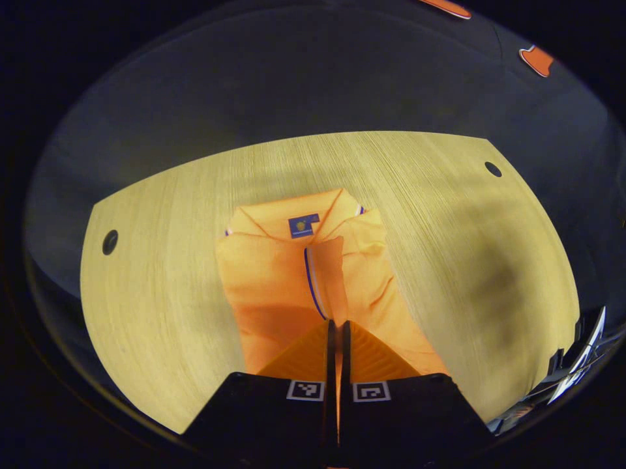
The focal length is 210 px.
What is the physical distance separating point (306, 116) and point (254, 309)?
0.35 meters

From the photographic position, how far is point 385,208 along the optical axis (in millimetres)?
288

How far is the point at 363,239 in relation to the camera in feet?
0.85

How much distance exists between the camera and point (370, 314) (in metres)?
0.21

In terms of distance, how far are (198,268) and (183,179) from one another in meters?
0.21

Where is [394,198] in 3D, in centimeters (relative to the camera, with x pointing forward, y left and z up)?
(29.5, -12.2, 6.2)

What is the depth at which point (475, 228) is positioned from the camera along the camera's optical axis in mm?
269

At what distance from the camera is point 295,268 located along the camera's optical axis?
24.7 cm

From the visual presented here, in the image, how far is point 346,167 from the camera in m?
0.33

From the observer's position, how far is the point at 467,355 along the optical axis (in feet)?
0.61

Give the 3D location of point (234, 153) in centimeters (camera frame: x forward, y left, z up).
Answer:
(35.7, 15.6, 17.7)

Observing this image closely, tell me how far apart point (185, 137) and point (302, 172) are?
0.23 metres

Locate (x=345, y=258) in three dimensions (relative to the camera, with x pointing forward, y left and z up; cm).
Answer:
(24.5, -3.8, -3.2)

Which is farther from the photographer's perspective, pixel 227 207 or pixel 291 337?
pixel 227 207

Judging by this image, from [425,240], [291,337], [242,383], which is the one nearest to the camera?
[242,383]

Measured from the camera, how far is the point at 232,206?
1.014ft

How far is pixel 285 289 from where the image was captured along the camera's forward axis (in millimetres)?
235

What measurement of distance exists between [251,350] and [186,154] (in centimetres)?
38.4

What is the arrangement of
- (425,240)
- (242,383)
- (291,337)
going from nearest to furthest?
(242,383) < (291,337) < (425,240)

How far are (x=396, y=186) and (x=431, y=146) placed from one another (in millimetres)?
179

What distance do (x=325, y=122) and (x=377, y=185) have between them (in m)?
0.17

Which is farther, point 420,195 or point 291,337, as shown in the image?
point 420,195
